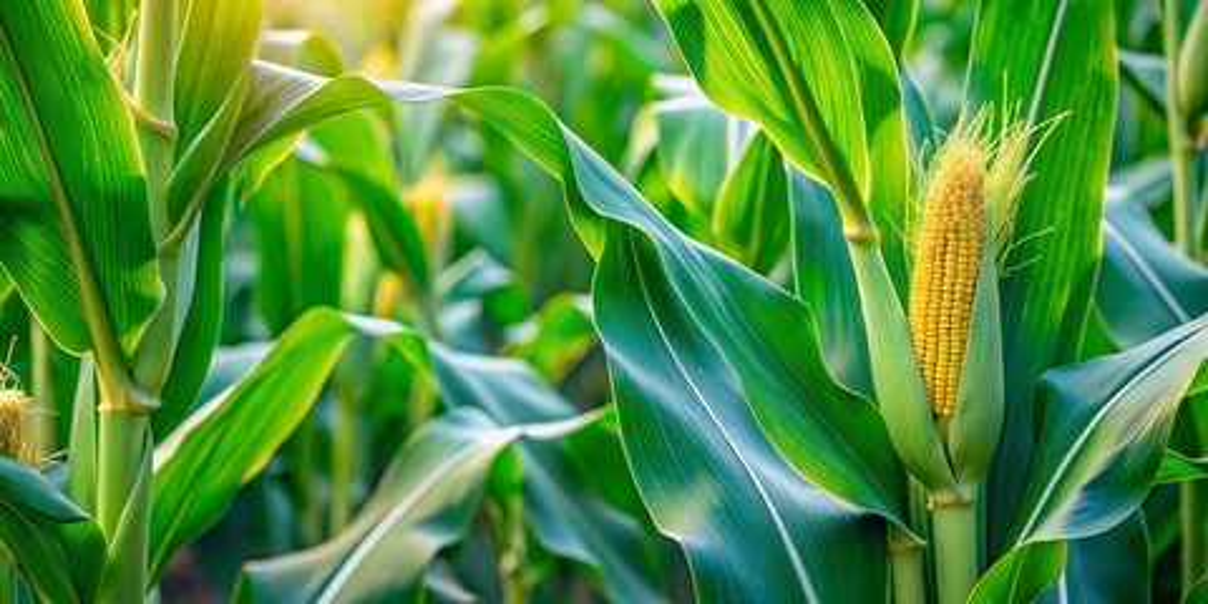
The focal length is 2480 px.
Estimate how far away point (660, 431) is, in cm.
152.7
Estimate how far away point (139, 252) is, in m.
1.483
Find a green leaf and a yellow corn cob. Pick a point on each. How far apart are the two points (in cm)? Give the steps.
Green leaf: at (715, 308), depth ≈ 152.6 cm
Yellow corn cob: at (947, 270), depth ≈ 145.1 cm
Difference in the image plane ≈ 13.4 cm
Depth difference = 152.6 - 145.1 = 7.5 cm
Distance = sqrt(difference in the image plane^2 + depth difference^2) = sqrt(13.4^2 + 7.5^2) = 15.4 cm
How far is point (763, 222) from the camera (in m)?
1.904
